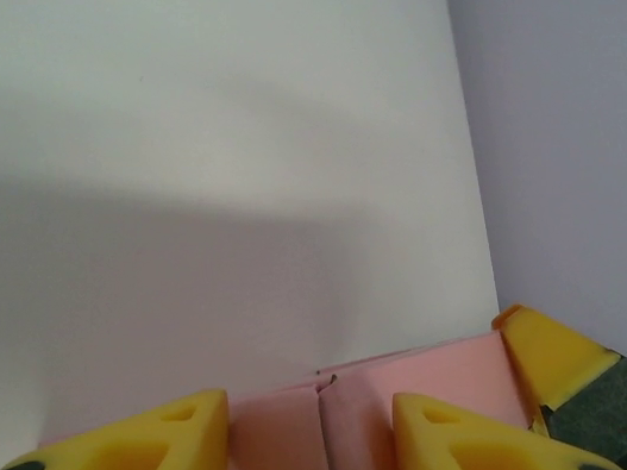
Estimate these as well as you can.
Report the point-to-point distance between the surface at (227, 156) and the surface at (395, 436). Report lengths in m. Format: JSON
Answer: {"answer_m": 0.160}
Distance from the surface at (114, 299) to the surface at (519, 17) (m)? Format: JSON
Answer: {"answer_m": 0.695}
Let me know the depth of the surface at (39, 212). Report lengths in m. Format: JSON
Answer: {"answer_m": 0.142}
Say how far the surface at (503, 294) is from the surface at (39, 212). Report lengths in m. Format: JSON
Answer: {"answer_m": 0.654}
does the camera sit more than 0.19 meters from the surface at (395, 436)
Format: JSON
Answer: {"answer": false}
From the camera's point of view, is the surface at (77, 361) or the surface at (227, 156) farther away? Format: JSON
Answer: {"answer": "surface at (227, 156)"}
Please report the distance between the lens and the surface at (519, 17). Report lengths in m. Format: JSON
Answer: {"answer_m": 0.656}
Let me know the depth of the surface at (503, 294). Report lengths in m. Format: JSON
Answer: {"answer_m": 0.678}
